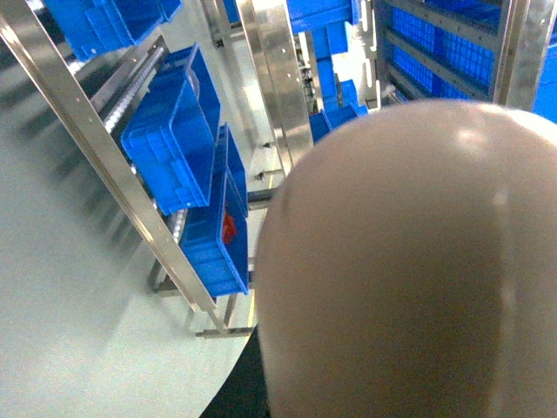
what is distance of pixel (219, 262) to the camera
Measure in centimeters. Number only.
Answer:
141.7
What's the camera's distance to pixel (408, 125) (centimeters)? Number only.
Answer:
7.1
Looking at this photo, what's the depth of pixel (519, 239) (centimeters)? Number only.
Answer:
6.0
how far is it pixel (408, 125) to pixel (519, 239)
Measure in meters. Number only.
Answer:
0.029
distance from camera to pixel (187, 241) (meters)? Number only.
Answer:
1.369
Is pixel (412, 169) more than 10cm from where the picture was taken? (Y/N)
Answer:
N
